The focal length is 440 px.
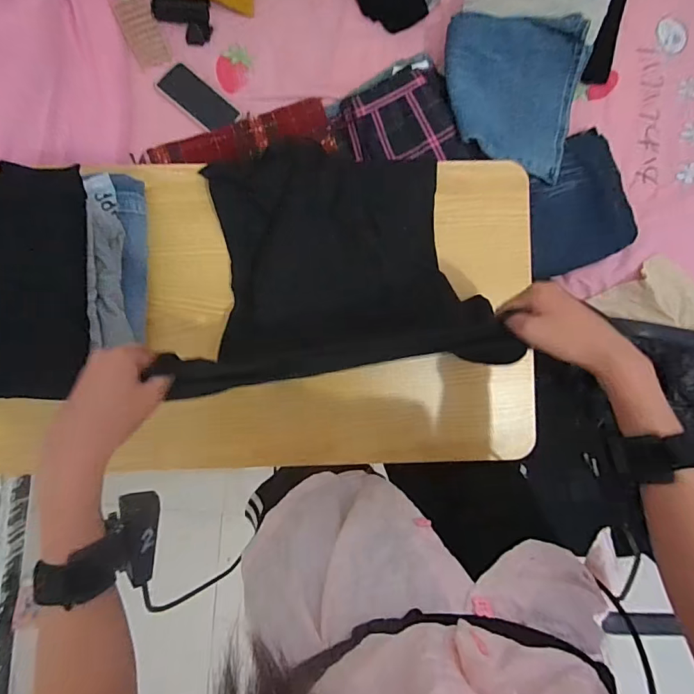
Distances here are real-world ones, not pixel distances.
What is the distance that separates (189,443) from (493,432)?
401mm

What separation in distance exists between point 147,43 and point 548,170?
82.9 cm

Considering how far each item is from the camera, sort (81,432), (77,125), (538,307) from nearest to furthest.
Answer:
(81,432)
(538,307)
(77,125)

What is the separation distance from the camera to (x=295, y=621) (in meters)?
0.398

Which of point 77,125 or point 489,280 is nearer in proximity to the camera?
point 489,280

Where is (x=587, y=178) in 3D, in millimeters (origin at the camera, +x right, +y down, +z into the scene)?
(464, -331, 837)

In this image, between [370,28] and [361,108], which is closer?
[361,108]

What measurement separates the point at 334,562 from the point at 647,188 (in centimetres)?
95.8

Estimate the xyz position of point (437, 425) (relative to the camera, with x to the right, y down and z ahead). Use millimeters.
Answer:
(118, 99, 595)

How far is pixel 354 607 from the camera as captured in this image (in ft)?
1.268

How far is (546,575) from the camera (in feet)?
1.363

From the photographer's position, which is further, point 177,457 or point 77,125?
point 77,125

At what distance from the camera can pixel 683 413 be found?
748 mm

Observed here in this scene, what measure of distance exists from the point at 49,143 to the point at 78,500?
24.64 inches

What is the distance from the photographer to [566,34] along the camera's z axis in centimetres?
75.3

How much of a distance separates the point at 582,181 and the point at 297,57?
0.619 metres

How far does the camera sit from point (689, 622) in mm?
341

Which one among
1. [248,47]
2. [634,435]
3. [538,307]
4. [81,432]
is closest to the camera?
[81,432]

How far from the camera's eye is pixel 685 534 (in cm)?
35.0

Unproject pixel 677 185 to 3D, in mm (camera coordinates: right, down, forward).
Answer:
(692, -345, 918)

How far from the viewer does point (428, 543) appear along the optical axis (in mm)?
433

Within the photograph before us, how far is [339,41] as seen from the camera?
84.4 cm

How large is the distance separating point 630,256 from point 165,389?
931 millimetres
